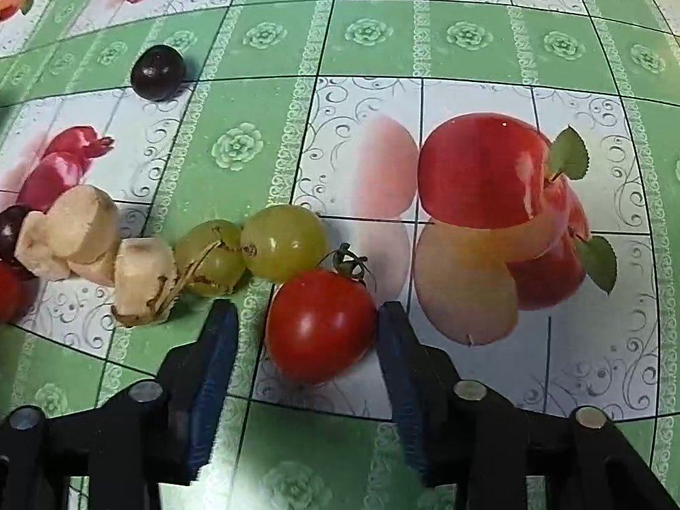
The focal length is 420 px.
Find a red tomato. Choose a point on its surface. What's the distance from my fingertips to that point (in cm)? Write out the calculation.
Where the fingertips would meet: at (308, 319), depth ≈ 12.9 cm
Red tomato: at (319, 325), depth ≈ 10.5 cm
Forward = object depth - fingertip depth = 10.5 - 12.9 = -2.4 cm
Right of the fingertips ≈ 0.3 cm
Down from the fingertips ≈ -0.5 cm
Distance = sqrt(forward^2 + right^2 + down^2) = sqrt((-2.4)^2 + 0.3^2 + (-0.5)^2) = 2.5 cm
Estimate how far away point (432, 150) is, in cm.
15.6
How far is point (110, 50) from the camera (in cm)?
23.1
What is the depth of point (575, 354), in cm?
11.2
